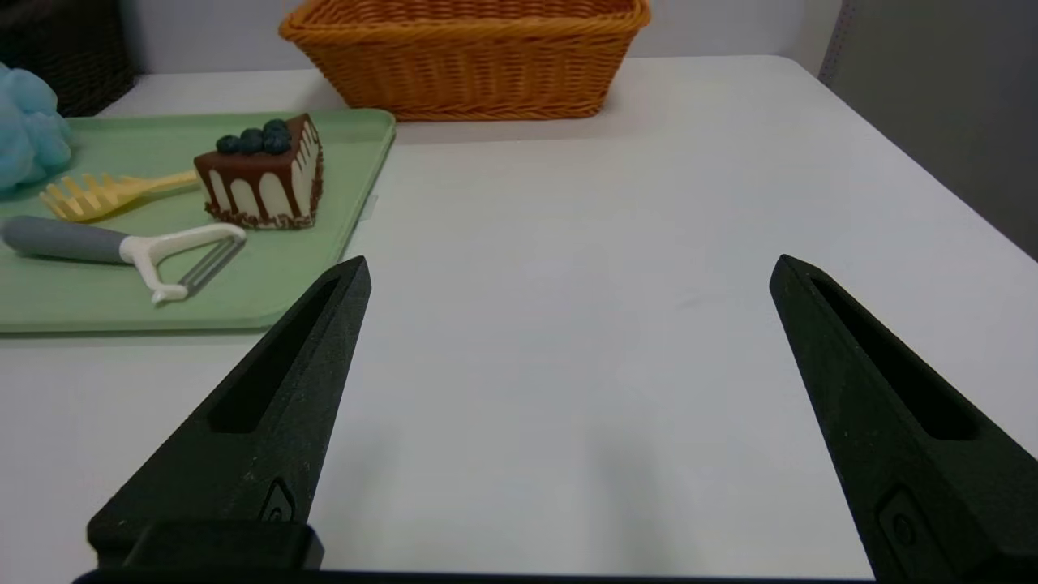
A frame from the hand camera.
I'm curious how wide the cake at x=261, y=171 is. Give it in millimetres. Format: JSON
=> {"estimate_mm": 73}
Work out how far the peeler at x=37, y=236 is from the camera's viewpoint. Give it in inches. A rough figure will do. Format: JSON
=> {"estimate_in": 12}
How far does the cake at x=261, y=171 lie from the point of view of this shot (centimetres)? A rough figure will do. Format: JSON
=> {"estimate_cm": 31}
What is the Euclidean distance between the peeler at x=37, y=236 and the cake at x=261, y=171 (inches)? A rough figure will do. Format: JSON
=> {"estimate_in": 5}
